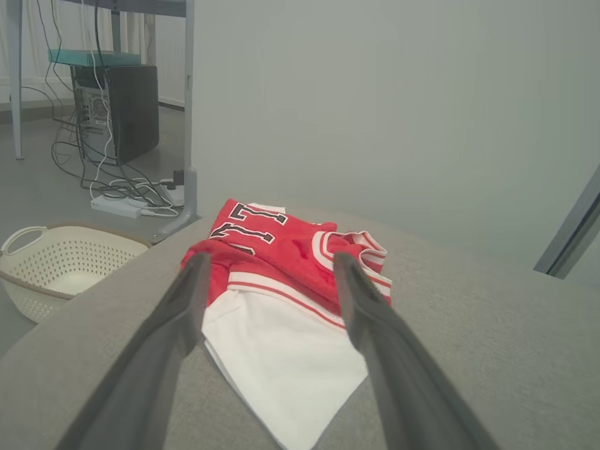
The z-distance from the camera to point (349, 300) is 8.6 cm.
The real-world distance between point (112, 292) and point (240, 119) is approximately 55.6 cm.
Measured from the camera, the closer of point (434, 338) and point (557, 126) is point (434, 338).
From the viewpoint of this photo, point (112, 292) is 27.3 cm away.
